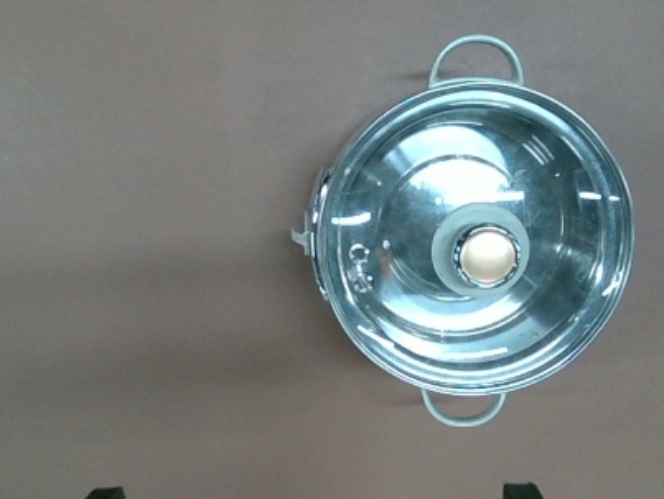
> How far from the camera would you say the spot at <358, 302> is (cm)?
The spot at <358, 302> lies at roughly 51.2 cm from the camera.
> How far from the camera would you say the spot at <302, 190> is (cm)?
The spot at <302, 190> lies at roughly 61.5 cm from the camera.
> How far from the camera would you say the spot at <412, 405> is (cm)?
The spot at <412, 405> lies at roughly 64.4 cm from the camera.
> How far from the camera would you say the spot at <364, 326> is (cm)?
The spot at <364, 326> lies at roughly 50.3 cm from the camera.
